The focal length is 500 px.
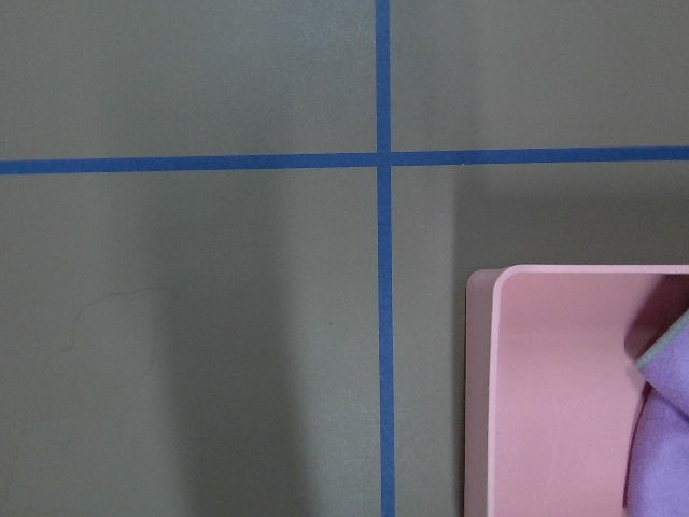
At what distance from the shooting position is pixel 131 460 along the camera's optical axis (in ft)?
1.205

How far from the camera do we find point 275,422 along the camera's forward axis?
0.364 m

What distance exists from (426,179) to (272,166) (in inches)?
4.35

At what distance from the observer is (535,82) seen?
1.151 ft

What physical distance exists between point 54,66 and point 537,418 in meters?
0.430

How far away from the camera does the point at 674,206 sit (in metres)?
0.352

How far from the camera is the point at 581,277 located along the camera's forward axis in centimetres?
35.2

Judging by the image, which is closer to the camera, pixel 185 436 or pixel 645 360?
pixel 645 360

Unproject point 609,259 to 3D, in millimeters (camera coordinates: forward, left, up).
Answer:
(355, -188, -2)

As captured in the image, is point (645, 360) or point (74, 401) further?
point (74, 401)

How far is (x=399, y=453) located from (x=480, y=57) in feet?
0.952

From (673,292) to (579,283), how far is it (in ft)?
0.220

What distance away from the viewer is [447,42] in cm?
35.1

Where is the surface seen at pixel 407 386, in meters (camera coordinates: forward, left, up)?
(0.361, -0.045, -0.094)

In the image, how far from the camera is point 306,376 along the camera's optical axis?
0.362 metres

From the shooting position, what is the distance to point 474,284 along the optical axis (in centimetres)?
32.5

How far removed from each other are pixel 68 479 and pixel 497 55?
440 mm

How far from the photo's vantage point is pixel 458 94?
35.2cm

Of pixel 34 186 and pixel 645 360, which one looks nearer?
pixel 645 360

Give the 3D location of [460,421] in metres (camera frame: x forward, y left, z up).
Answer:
(0.362, -0.083, -0.120)

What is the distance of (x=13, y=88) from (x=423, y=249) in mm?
318
